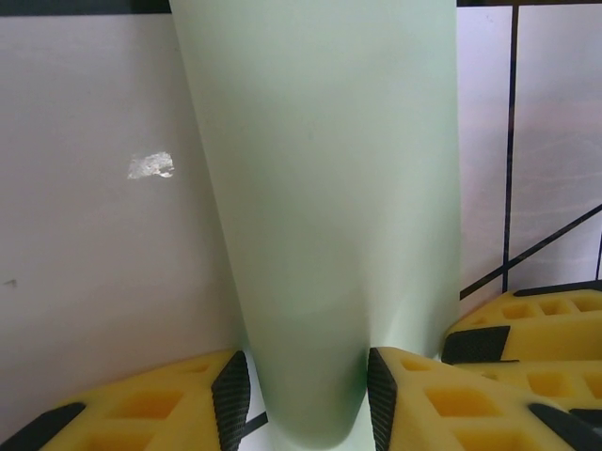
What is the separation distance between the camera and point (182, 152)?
0.07 metres

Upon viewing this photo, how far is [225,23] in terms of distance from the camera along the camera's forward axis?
67 mm

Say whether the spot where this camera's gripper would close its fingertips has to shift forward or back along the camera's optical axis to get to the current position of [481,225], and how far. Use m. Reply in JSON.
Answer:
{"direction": "forward", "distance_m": 0.045}

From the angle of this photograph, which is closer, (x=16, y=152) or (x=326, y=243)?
(x=16, y=152)

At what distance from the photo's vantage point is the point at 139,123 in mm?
69

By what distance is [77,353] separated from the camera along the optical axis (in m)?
0.07

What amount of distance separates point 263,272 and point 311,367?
0.096 ft

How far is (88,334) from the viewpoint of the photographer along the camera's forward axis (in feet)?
0.24

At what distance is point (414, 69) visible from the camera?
0.326 ft

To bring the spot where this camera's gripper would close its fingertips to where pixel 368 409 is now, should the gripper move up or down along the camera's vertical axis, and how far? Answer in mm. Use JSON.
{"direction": "down", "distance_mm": 20}

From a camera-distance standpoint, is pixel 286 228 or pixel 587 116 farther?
pixel 587 116

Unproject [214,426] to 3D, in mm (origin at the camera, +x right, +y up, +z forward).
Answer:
(-16, -38, 71)

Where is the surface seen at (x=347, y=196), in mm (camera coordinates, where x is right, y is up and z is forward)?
(12, 8, 91)

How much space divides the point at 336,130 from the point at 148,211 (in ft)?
0.14

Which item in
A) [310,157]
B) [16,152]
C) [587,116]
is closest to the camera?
[16,152]

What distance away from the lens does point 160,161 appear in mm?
73

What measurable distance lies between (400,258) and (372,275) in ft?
0.04

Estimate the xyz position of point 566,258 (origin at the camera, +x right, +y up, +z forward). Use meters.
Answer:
(0.137, -0.016, 0.189)

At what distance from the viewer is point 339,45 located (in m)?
0.08

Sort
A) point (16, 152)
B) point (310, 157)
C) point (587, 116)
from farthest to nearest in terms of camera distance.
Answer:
1. point (587, 116)
2. point (310, 157)
3. point (16, 152)

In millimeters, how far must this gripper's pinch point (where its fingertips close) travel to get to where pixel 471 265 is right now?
82

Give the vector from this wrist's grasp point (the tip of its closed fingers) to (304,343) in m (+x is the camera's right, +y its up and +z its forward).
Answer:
(0.000, 0.006, -0.004)

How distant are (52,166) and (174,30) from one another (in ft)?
0.11

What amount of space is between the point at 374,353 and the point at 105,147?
0.233ft

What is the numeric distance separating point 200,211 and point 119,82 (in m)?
0.03

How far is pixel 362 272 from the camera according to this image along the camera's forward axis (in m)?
0.10
